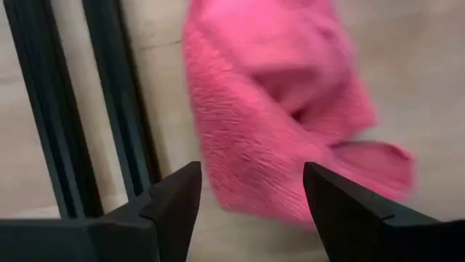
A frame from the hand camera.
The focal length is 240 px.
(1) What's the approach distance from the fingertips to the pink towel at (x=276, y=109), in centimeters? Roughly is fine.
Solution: 4
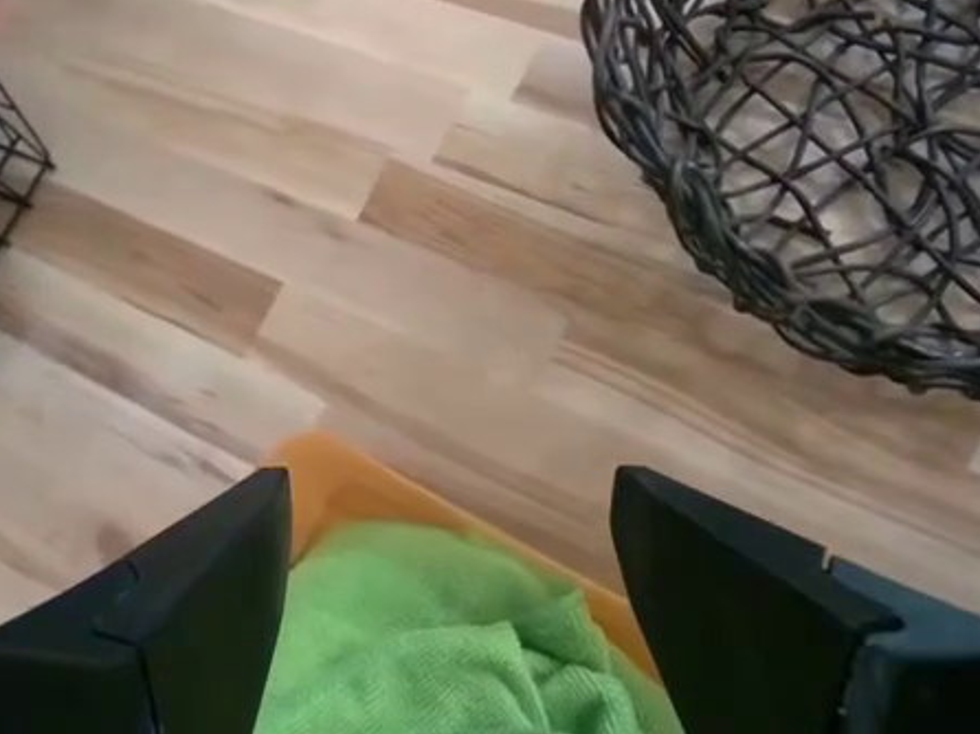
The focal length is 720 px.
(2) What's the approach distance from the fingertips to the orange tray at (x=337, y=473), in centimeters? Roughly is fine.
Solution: 18
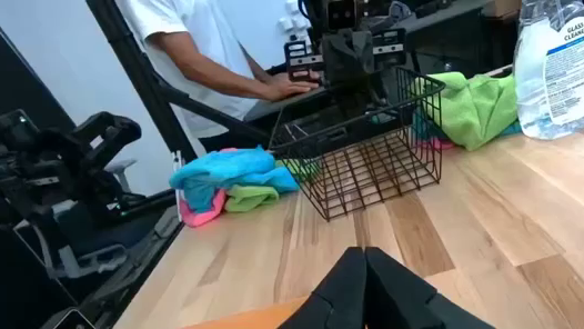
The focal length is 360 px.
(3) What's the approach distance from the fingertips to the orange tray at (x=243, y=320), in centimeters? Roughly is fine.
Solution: 12
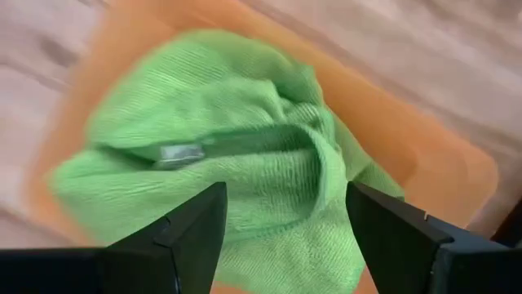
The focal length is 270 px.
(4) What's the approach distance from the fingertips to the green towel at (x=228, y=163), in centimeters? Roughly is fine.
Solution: 3
